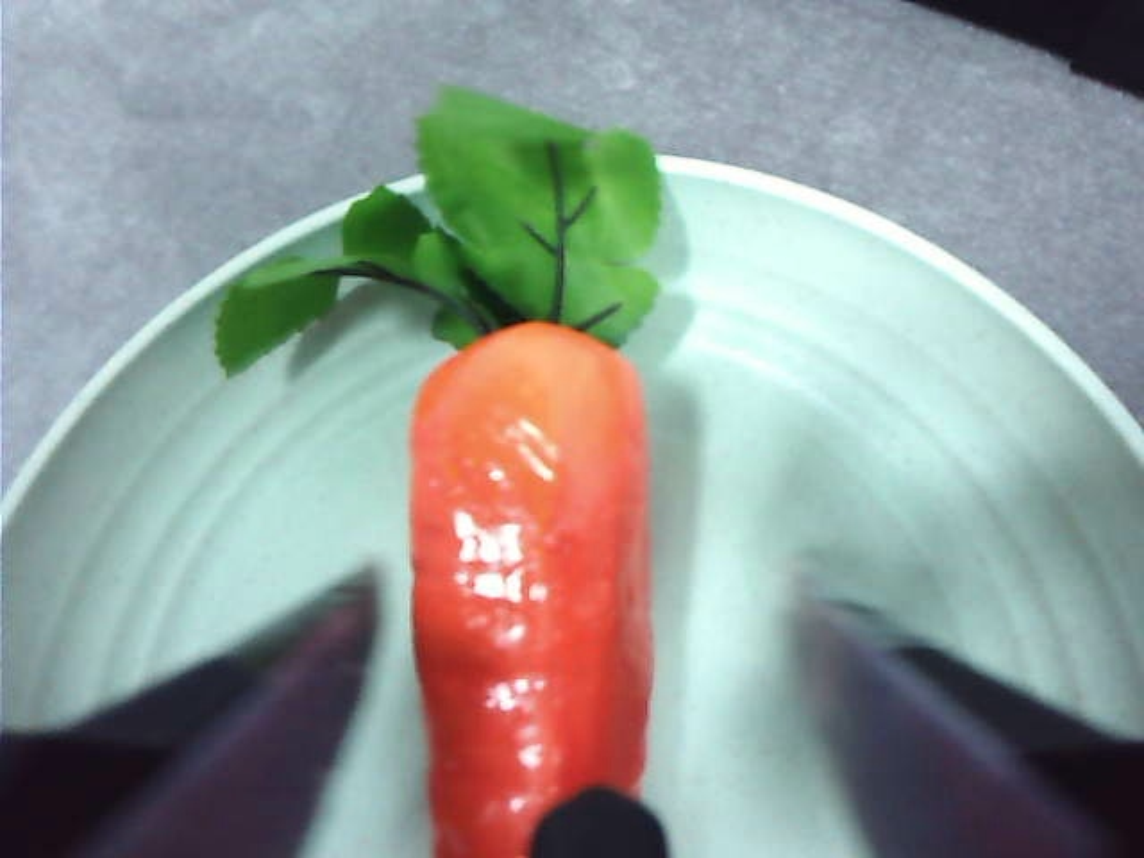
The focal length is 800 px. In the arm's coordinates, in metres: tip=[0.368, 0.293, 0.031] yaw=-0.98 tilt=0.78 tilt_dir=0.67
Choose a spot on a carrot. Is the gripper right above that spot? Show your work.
Carrot: at (528, 572)
Spot straight below the gripper: (585, 582)
Offset right in the image ≈ -0.006 m
Offset up in the image ≈ -0.004 m
Image right, in the arm's axes = (cos(yaw), sin(yaw)) = (cos(-0.98), sin(-0.98)) = (0.557, -0.830)
Image up, in the arm's axes = (-sin(yaw), cos(yaw)) = (0.830, 0.557)
Move = offset right × image right + offset up × image up = -0.006 × (0.557, -0.830) + (-0.004) × (0.830, 0.557) = (-0.007, 0.003) m
New position = tip + move = (0.368, 0.293) + (-0.007, 0.003) = (0.361, 0.296) m
Distance to move = √((-0.007)² + 0.003²) = 0.008 m
Lined up (within 0.02 m)? 0.008 < 0.02, so yes
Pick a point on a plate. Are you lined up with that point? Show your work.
Plate: at (858, 449)
Spot straight below the gripper: (585, 582)
Offset right in the image ≈ 0.050 m
Offset up in the image ≈ 0.026 m
Image right, in the arm's axes = (cos(yaw), sin(yaw)) = (cos(-0.98), sin(-0.98)) = (0.557, -0.830)
Image up, in the arm's axes = (-sin(yaw), cos(yaw)) = (0.830, 0.557)
Move = offset right × image right + offset up × image up = 0.050 × (0.557, -0.830) + 0.026 × (0.830, 0.557) = (0.049, -0.027) m
New position = tip + move = (0.368, 0.293) + (0.049, -0.027) = (0.417, 0.266) m
Distance to move = √(0.049² + (-0.027)²) = 0.056 m
Lined up (within 0.02 m)? 0.056 ≥ 0.02, so no
